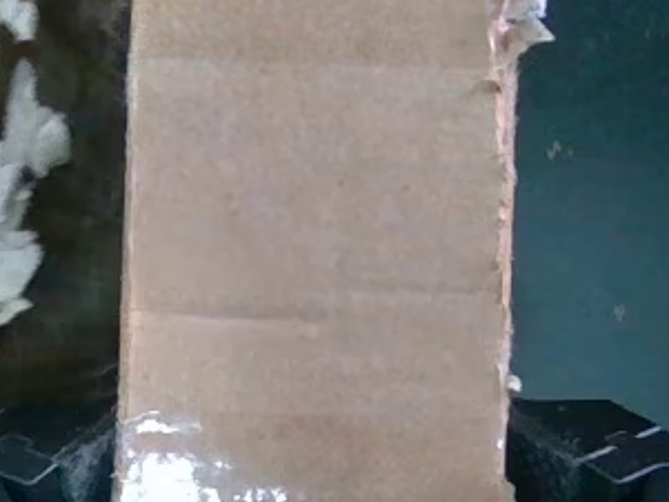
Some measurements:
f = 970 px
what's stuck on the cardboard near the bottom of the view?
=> shiny clear tape
What's the camera depth reading for the taped box near x=318, y=232, in metres?
=> 0.131 m
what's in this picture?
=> a close view of a brown cardboard piece with shiny clear tape near the bottom, over a dark surface with some whitish scraps on the left and a dark green area on the right.
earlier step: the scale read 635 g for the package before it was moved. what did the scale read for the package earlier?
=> 635 g
